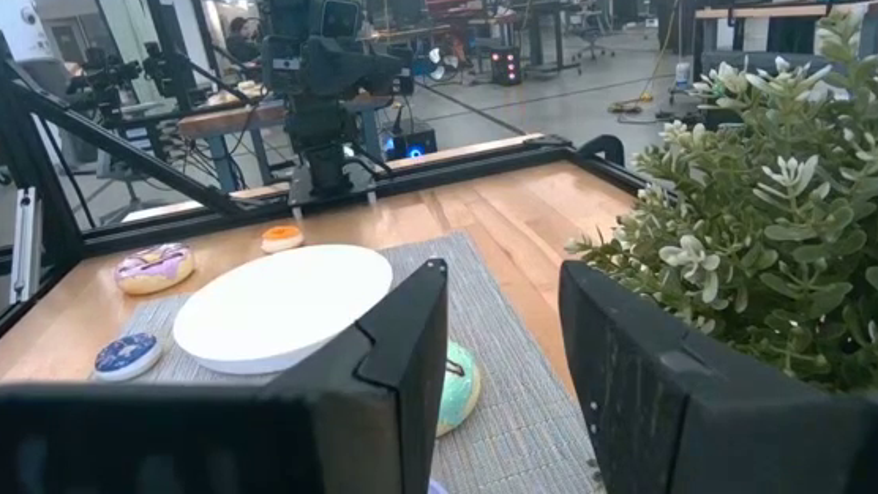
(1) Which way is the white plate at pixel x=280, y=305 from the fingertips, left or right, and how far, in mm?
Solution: left: 174 millimeters
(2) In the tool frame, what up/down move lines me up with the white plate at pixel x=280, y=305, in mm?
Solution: down: 203 millimeters
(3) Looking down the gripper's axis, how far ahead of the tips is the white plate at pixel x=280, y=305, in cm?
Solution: approximately 33.7 centimeters
